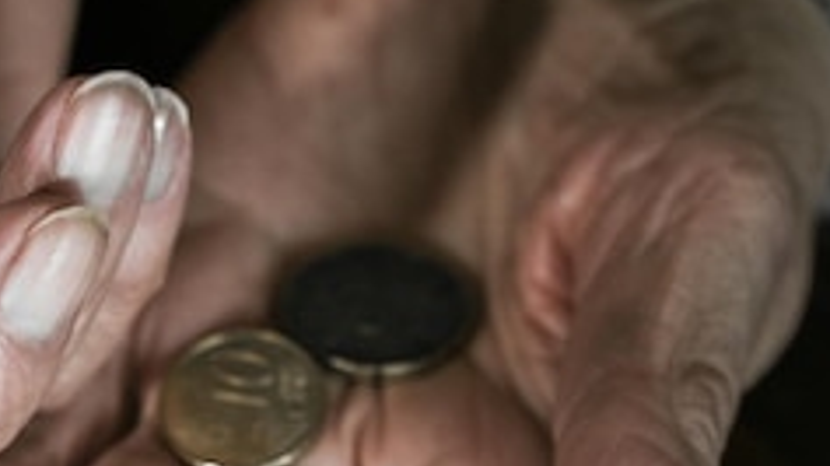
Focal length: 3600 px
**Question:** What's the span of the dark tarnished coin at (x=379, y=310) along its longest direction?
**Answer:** 2.4 cm

